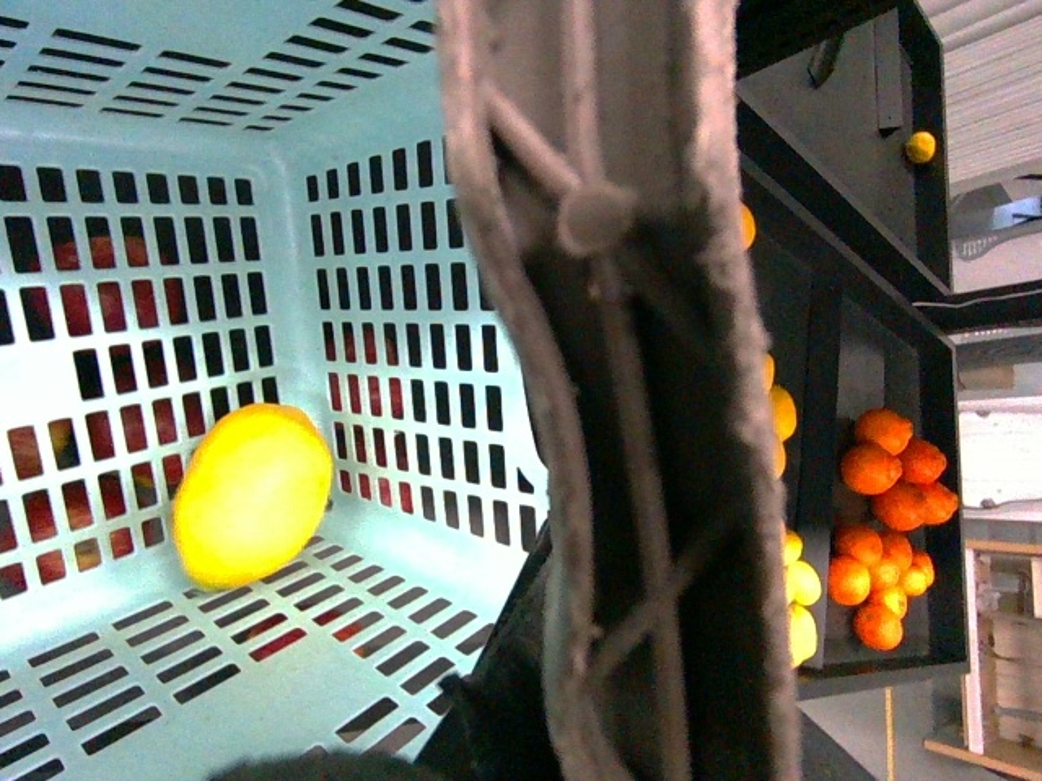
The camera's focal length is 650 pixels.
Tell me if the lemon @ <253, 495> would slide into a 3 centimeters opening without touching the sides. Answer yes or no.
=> no
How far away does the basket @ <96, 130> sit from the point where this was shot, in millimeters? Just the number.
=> 261
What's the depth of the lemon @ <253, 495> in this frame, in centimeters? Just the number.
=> 28.5
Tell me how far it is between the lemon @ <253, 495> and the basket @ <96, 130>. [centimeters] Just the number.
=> 16.2
